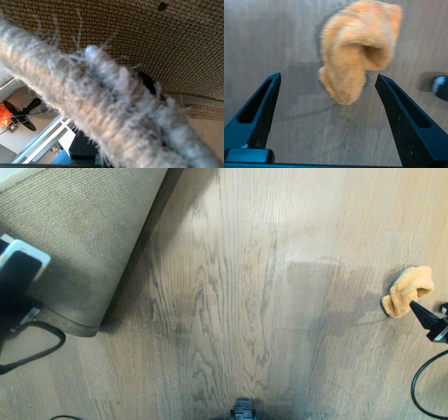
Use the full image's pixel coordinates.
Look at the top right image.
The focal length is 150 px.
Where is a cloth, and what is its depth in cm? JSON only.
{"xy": [356, 51], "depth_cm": 18.5}
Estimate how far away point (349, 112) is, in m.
0.264
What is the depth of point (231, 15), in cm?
20.4
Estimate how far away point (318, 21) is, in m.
0.213
